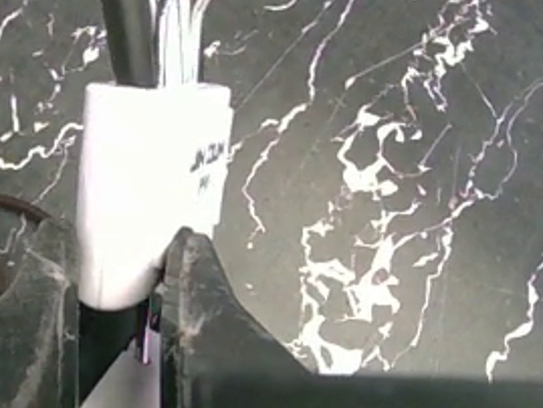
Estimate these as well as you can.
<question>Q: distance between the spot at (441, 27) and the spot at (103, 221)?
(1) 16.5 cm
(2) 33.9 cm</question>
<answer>2</answer>
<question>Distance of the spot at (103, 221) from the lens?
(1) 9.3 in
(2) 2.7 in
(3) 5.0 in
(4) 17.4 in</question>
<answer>3</answer>
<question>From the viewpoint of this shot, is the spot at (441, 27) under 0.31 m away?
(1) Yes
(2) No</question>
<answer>2</answer>
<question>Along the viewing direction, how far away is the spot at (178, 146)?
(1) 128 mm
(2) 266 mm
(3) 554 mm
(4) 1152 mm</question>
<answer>1</answer>
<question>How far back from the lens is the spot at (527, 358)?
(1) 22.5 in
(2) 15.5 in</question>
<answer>2</answer>
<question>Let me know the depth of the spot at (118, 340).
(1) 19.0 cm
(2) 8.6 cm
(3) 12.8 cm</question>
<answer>3</answer>
